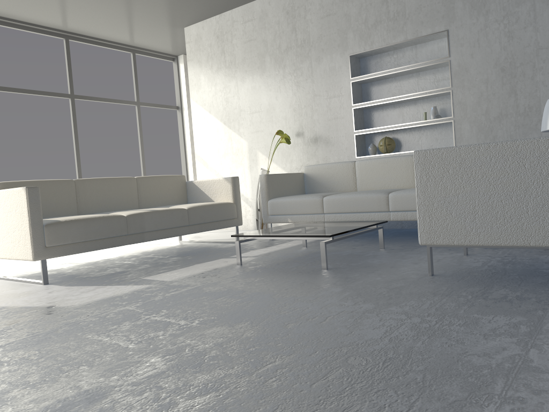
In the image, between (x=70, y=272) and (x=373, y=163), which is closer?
(x=70, y=272)

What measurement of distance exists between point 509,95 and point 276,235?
2.31 m

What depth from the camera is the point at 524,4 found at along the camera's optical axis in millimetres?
3631

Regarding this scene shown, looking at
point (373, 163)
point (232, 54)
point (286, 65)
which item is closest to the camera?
point (373, 163)

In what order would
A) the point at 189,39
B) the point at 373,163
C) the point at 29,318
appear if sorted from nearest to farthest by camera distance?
the point at 29,318
the point at 373,163
the point at 189,39

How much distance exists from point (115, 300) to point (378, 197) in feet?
6.84

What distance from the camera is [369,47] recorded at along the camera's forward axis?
174 inches

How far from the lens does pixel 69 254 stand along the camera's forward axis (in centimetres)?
296

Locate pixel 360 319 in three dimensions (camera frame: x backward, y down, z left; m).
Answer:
(-1.64, 0.39, -0.29)

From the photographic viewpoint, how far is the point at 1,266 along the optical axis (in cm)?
385

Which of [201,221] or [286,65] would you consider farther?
[286,65]

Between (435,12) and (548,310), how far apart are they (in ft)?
10.5

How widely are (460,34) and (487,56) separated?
293mm

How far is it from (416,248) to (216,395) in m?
2.29

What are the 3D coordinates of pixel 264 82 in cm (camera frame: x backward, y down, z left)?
(-518, -134, 11)

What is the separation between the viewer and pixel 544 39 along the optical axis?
3.57 m

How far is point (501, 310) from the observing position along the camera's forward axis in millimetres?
1618

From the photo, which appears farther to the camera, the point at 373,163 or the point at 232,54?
the point at 232,54

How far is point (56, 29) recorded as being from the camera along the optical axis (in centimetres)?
554

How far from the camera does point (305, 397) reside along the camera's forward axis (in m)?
1.08

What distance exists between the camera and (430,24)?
4067mm

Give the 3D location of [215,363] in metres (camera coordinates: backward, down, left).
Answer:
(-1.33, 0.44, 0.17)

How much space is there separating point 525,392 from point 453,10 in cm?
367
